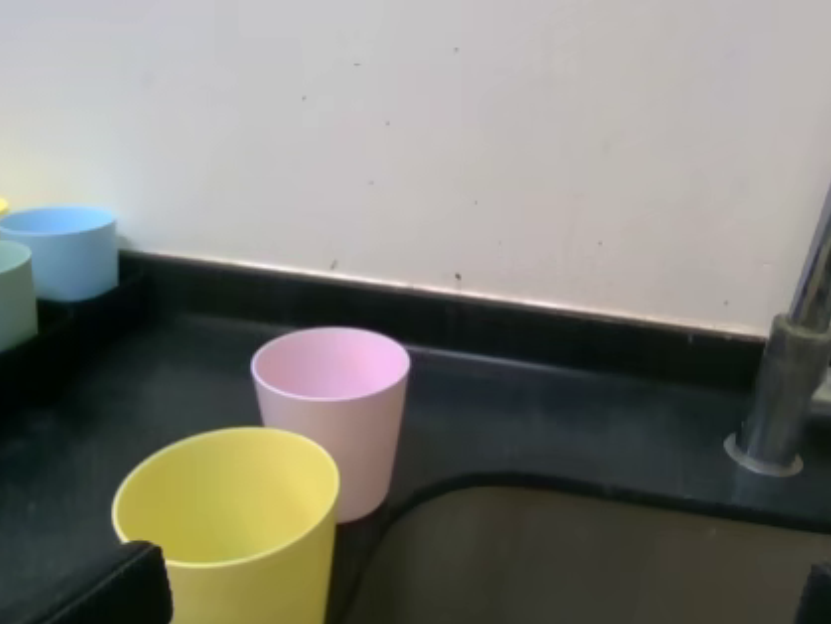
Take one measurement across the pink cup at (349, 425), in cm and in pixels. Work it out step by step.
True size ≈ 6.5 cm
Endpoints: (262, 413), (397, 432)
Size in pixels = √((397 − 262)² + (432 − 413)²) = 136 px
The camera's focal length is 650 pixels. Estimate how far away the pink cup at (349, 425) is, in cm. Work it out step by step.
Depth = focal length × true size ÷ size in pixels = 650 × 6.5 ÷ 136 = 31.1 cm
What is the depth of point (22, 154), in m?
0.50
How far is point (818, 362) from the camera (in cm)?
37.0
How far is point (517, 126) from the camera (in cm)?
43.7
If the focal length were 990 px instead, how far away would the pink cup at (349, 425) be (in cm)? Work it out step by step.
Depth = focal length × true size ÷ size in pixels = 990 × 6.5 ÷ 136 = 47.3 cm
